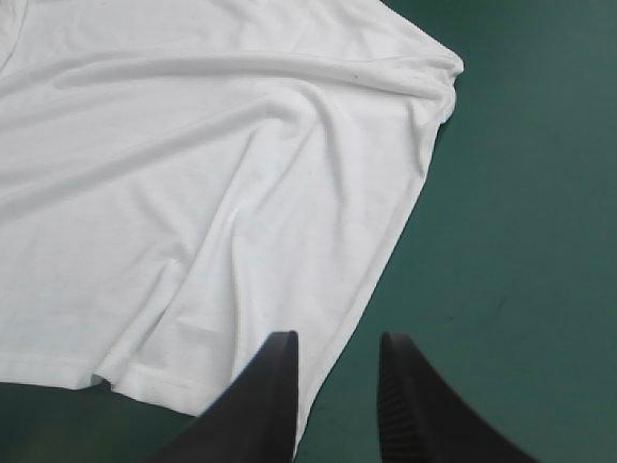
Question: Could you work out how far sideways the hand needs to shift to line up with the white cloth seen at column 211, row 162? Use mm.
Answer: Maybe 103 mm to the left.

Question: Tool tip moves 700 mm along its heading. Still short of the white cloth afterwards? Write 1 for yes and 0 for no.
Answer: 0

